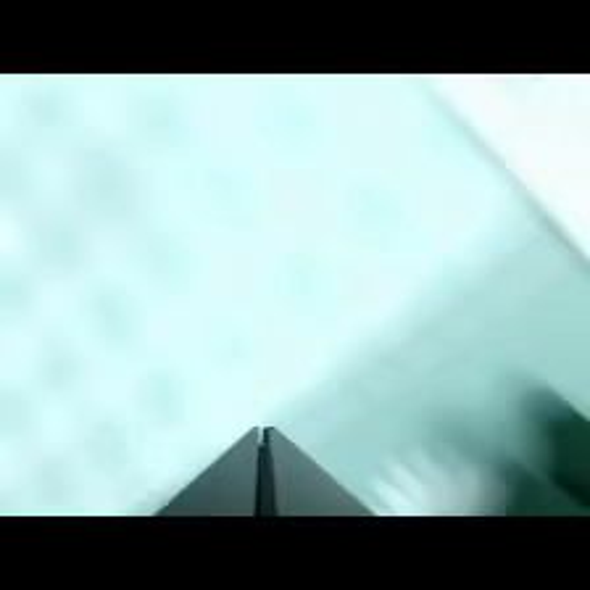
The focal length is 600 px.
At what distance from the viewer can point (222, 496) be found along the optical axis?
14.0cm

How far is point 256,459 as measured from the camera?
0.551 feet

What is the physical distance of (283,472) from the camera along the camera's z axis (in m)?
0.157

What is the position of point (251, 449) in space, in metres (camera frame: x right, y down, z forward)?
(-0.001, 0.035, 0.173)

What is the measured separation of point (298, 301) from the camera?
0.476m

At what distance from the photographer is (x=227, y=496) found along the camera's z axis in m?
0.140

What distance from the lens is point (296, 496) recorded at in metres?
0.141

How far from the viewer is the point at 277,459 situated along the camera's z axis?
0.543 ft

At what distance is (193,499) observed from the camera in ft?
0.453

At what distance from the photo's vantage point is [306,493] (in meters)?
0.141
